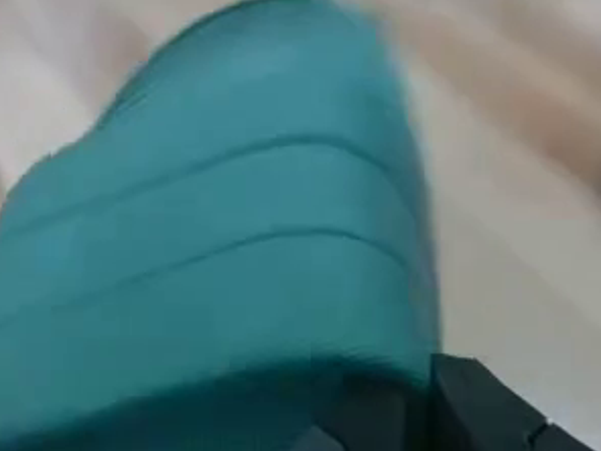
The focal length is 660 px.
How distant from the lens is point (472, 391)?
82 mm

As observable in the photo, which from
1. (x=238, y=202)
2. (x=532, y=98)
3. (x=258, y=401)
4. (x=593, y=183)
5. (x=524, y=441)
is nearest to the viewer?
(x=524, y=441)

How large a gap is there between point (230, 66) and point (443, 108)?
13.7 cm

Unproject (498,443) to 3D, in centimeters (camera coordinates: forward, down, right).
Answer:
(6.7, 2.3, 2.1)

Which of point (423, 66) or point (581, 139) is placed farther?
point (423, 66)

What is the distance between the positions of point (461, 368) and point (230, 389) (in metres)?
0.038

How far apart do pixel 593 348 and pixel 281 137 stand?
127mm

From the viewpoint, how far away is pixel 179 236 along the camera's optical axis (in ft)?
0.435

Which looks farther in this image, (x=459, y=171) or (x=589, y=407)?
(x=459, y=171)

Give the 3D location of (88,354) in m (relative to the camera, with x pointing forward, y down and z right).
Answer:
(0.120, 0.023, -0.038)

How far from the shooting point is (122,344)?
0.119 meters

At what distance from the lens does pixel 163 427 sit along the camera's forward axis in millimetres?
113

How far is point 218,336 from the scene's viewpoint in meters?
0.111

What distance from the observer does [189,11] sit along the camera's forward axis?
35.0cm

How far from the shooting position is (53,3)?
368 millimetres

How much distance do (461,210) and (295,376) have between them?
0.156 meters

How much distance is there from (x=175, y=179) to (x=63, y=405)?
5.3 cm

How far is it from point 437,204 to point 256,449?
155mm

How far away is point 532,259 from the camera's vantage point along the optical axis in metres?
0.225

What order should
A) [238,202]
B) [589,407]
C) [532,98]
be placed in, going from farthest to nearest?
[532,98] → [589,407] → [238,202]

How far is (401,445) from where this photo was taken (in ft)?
0.225

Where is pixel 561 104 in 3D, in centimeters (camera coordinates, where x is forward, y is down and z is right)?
(27.7, -5.2, 11.2)
